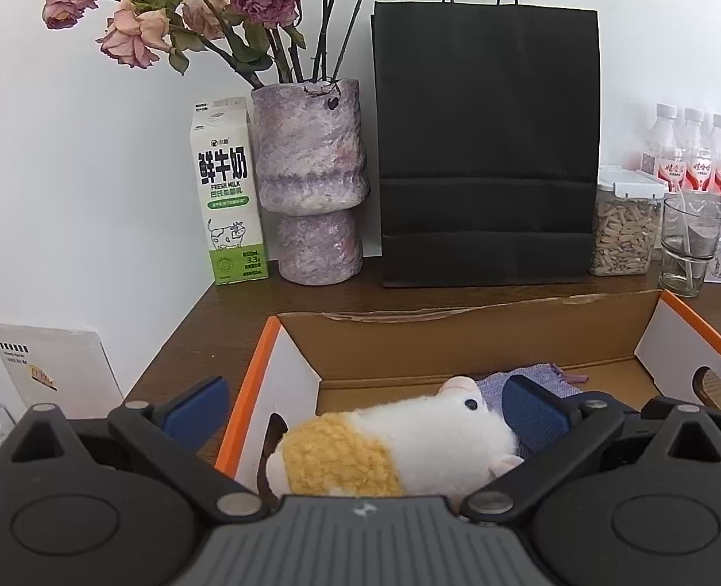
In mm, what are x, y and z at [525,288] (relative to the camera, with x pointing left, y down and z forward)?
(-198, -5, 488)

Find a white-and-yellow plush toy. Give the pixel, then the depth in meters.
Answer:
[388,440], 0.182 meters

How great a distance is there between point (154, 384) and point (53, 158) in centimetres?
52.4

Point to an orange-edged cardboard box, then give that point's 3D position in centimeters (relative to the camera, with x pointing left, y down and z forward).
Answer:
(675, 343), at (-25.6, 4.4, 28.0)

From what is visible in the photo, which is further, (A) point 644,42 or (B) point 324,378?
(A) point 644,42

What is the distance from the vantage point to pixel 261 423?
0.774 ft

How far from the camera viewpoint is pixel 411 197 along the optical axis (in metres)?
0.466

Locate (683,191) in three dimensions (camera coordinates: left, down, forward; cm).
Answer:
(-46.4, -14.0, 47.5)

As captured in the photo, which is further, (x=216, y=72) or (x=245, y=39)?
(x=216, y=72)

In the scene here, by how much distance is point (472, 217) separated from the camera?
1.538ft

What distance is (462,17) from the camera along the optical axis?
38.3cm

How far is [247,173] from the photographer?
0.491m

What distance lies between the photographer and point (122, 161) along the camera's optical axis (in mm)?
584

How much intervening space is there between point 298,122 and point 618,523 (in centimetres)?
44.6

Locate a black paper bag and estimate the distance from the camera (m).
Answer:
[485, 142], 0.434 m

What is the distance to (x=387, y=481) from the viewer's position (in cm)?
17.4

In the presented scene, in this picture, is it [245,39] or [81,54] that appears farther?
[81,54]

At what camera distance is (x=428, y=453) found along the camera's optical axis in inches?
7.18

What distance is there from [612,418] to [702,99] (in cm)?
67.5

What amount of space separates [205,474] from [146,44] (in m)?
0.403
